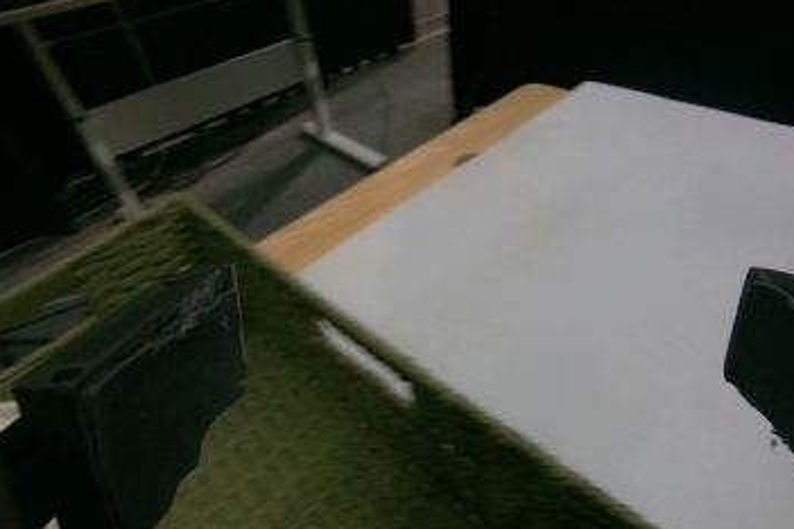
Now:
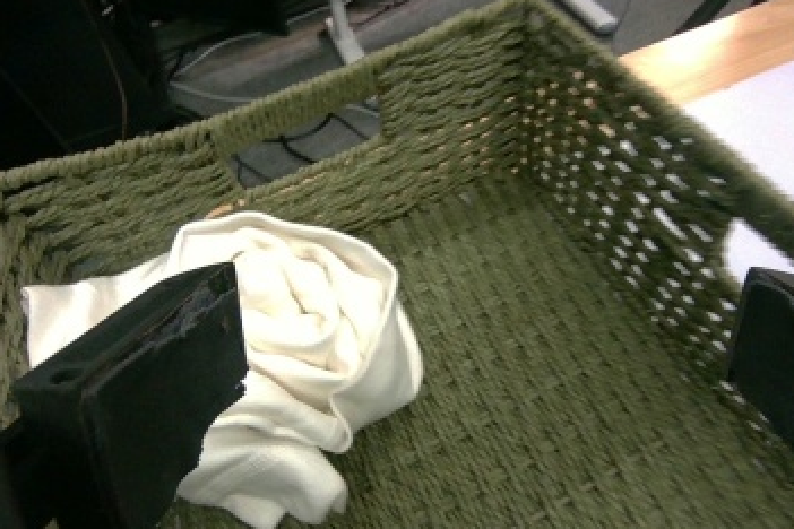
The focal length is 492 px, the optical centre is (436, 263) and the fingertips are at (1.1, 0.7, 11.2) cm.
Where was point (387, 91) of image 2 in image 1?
[83, 284]
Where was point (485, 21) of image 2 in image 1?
[153, 218]
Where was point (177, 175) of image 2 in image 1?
out of view
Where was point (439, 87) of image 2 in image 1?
[132, 269]
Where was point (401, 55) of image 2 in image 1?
[87, 256]
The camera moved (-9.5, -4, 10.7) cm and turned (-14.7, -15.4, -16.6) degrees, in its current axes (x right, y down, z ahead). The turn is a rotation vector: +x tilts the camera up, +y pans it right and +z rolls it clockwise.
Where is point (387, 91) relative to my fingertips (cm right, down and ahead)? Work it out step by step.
In image 1: (83, 284)
Lens distortion: small
Without the rotation = (83, 284) rotated by (14.7, 15.4, 16.6) degrees = (268, 87)
Disparity in x = 268 − 387 = -119 px
Pixels from centre = 268 − 436 = -168 px
Depth = (focal length × move right − pixels from centre × move ahead) / disparity = (492 × (-9.5) − (-168) × 10.7) / (-119) = (-4674 − (-1797.6)) / (-119) = -2876.4 / (-119) = 24.2 cm
Right of the camera = (x − centre x) × depth / focal length = (387 − 436) × 24.2 / 492 = -2.4 cm
Down from the camera = (y − centre y) × depth / focal length = (91 − 263) × 24.2 / 492 = -8.5 cm
From the fingertips = (right, down, depth) − fingertips = (-2.4, -8.5, 24.2) − (1.1, 0.7, 11.2) = (-3.5, -9.2, 13.0) cm
Between the fingers? no
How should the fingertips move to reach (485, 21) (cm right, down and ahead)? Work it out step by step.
In image 1: (153, 218)
Lens distortion: small
Without the rotation = (153, 218) rotated by (14.7, 15.4, 16.6) degrees = (335, 38)
Disparity in x = 335 − 485 = -150 px
Pixels from centre = 335 − 436 = -101 px
Depth = (focal length × move right − pixels from centre × move ahead) / disparity = (492 × (-9.5) − (-101) × 10.7) / (-150) = (-4674 − (-1080.7)) / (-150) = -3593.3 / (-150) = 24.0 cm
Right of the camera = (x − centre x) × depth / focal length = (485 − 436) × 24.0 / 492 = 2.4 cm
Down from the camera = (y − centre y) × depth / focal length = (21 − 263) × 24.0 / 492 = -11.8 cm
From the fingertips = (right, down, depth) − fingertips = (2.4, -11.8, 24.0) − (1.1, 0.7, 11.2) = (1.3, -12.5, 12.8) cm
Between the fingers? no
